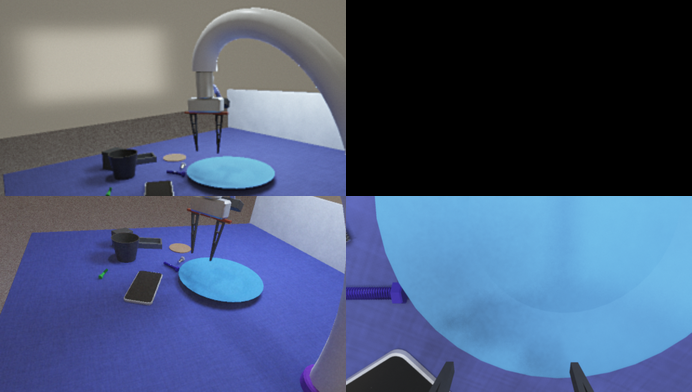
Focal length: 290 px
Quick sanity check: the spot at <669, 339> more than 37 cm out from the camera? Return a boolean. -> False
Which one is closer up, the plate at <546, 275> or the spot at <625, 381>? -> The plate at <546, 275>
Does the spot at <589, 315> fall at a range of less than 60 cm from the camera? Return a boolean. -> True
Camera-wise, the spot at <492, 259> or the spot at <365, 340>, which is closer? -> The spot at <492, 259>
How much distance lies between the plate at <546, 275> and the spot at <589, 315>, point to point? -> 5 cm
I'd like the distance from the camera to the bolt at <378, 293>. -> 21 cm
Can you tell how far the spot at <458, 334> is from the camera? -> 22 cm
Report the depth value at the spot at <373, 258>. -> 21 cm
